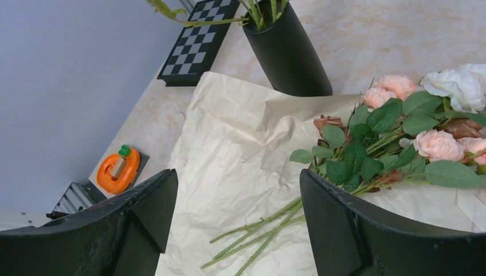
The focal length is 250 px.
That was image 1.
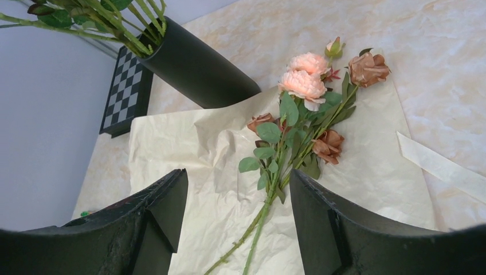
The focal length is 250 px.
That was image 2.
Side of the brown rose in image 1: right.
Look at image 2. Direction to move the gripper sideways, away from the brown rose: left.
